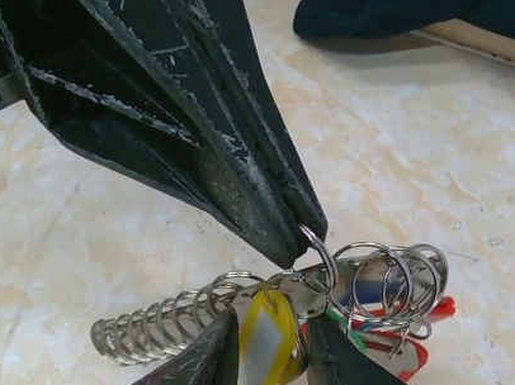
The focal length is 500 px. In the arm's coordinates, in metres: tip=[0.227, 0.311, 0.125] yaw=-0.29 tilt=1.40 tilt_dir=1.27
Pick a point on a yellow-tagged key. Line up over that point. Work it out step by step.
Yellow-tagged key: pixel (259, 356)
Where the gripper would land: (275, 323)
Error right in the image ~ -0.004 m
Error up in the image ~ -0.008 m
Image right, in the arm's axes = (cos(yaw), sin(yaw)) = (cos(-0.29), sin(-0.29)) = (0.958, -0.286)
Image up, in the arm's axes = (-sin(yaw), cos(yaw)) = (0.286, 0.958)
Move = error right * image right + error up * image up = -0.004 * (0.958, -0.286) + (-0.008) * (0.286, 0.958) = (-0.006, -0.007) m
Target = tip + move = (0.227, 0.311) + (-0.006, -0.007) = (0.221, 0.304) m
Length of the move = sqrt((-0.006)**2 + (-0.007)**2) = 0.009 m
Lined up already (within 0.02 m)? 0.009 < 0.02, so yes
